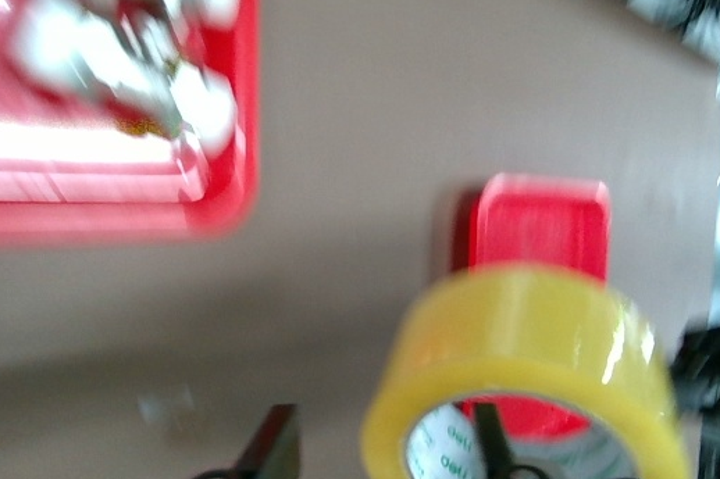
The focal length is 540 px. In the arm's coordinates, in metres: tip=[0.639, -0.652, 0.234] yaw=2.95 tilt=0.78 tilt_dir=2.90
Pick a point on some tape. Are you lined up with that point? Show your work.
Tape: pixel (527, 332)
Going straight down, the gripper lands at: (386, 430)
Gap right in the image: about 0.024 m
Gap up in the image: about 0.032 m
Image right, in the arm's axes = (cos(yaw), sin(yaw)) = (cos(2.95), sin(2.95)) = (-0.982, 0.190)
Image up, in the arm's axes = (-sin(yaw), cos(yaw)) = (-0.190, -0.982)
Move = gap right * image right + gap up * image up = 0.024 * (-0.982, 0.190) + 0.032 * (-0.190, -0.982) = (-0.030, -0.027) m
Target = tip + move = (0.639, -0.652) + (-0.030, -0.027) = (0.609, -0.679) m
Distance to move = sqrt((-0.030)^2 + (-0.027)^2) = 0.040 m
Lined up (within 0.02 m)? 0.040 >= 0.02, so no
